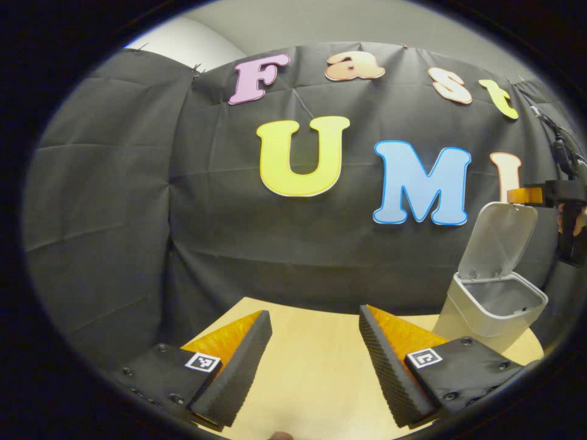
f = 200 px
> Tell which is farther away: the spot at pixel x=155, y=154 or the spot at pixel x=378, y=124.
The spot at pixel x=155, y=154.
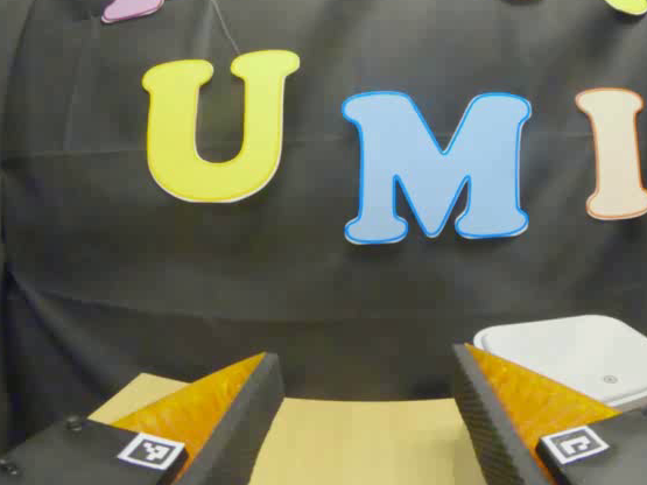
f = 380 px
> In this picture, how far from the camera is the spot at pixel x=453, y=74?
70.0cm.
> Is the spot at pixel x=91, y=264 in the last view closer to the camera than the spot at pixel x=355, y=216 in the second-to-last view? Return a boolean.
False
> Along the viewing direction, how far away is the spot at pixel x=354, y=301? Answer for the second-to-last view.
71.3cm.
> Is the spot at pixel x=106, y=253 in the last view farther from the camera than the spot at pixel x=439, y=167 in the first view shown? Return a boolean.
True
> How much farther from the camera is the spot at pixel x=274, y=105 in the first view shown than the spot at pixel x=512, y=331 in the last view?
28.6cm.
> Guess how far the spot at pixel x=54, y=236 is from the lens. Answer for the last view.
83.0cm.
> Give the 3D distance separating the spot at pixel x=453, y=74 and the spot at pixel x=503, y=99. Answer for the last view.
13.1cm.
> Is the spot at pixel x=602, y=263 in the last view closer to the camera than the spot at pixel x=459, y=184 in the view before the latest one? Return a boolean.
False
